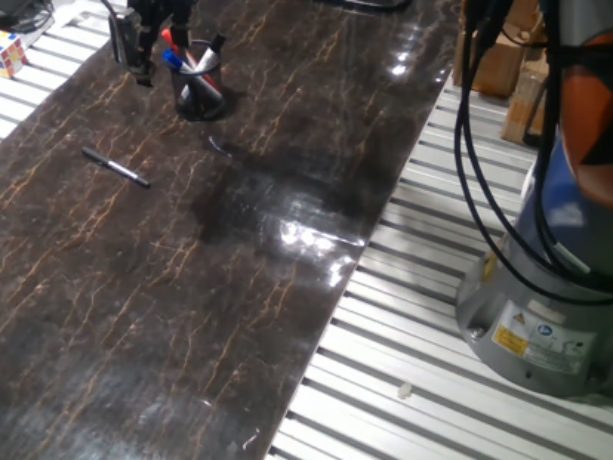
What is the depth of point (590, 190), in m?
0.517
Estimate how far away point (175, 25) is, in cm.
84.7
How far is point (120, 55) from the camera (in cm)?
76.0
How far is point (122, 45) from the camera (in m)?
0.744
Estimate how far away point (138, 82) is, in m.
0.799
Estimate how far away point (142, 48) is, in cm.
76.7
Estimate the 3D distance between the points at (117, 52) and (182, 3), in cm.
10.6
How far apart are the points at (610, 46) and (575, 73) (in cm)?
3.1
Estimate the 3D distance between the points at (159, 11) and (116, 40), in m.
0.059
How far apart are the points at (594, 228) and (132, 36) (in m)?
0.490
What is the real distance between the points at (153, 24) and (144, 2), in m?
0.028
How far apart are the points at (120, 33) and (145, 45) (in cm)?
3.9
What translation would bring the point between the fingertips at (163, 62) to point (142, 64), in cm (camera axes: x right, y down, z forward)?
-1.7, 1.3, -5.5
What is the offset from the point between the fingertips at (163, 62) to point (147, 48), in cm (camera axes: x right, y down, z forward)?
-1.0, -0.3, -6.7
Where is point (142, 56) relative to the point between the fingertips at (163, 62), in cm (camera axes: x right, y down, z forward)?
-1.4, 0.8, -6.9
